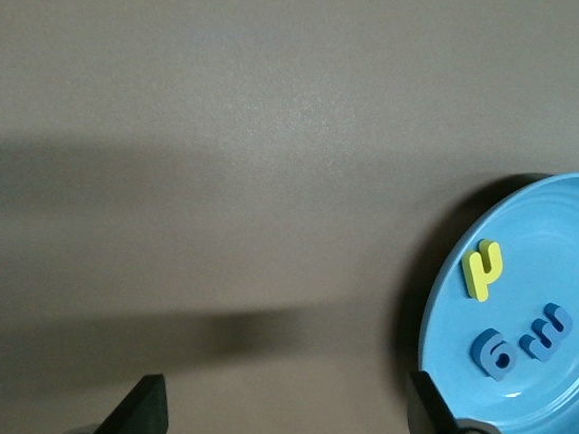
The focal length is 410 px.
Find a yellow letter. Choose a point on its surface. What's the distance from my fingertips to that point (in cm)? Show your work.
Where the fingertips would meet: at (288, 378), depth: about 16.4 cm
Yellow letter: at (483, 267), depth: about 24.9 cm
Forward = object depth - fingertip depth = 24.9 - 16.4 = 8.5 cm
Right of the fingertips: about 11.4 cm
Down from the fingertips: about -3.7 cm
Straight-line distance = sqrt(forward^2 + right^2 + down^2) = sqrt(8.5^2 + 11.4^2 + (-3.7)^2) = 14.7 cm
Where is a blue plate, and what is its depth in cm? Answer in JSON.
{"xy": [572, 233], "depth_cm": 27.1}
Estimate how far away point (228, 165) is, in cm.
19.7
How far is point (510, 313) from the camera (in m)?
0.27
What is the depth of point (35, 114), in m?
0.17
